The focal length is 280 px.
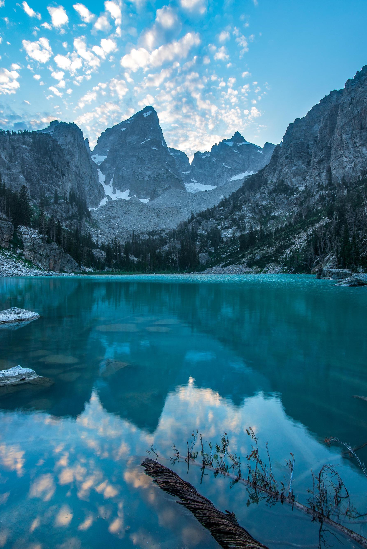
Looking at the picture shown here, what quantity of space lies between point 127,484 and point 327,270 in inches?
2989

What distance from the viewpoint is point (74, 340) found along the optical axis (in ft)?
46.6

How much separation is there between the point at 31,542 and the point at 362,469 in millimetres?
5203

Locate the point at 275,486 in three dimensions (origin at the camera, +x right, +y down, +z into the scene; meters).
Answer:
(1.40, 3.24, 4.29)

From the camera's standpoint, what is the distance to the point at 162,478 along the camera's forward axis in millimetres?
4359

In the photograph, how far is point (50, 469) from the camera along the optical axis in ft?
15.2

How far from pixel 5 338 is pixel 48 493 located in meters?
12.4

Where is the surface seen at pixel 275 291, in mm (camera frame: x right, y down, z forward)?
(13585, 2716, 42157)

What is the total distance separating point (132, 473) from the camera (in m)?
4.60

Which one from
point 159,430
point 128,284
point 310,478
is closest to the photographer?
point 310,478

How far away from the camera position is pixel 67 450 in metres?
5.24

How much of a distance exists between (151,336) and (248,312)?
35.3 ft

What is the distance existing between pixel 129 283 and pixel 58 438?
195 ft

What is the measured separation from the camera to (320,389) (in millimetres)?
8668

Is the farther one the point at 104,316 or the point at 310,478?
the point at 104,316

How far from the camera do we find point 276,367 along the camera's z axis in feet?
34.9

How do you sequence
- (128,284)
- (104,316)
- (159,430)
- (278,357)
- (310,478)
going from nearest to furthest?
1. (310,478)
2. (159,430)
3. (278,357)
4. (104,316)
5. (128,284)

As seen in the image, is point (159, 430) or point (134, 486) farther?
point (159, 430)

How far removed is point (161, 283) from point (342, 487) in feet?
202

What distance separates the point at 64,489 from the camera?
4.22 metres

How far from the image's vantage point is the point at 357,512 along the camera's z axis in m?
3.89

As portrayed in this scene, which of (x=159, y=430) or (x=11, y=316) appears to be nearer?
(x=159, y=430)

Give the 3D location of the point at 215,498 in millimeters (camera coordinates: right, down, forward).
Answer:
(464, 3284, 4068)
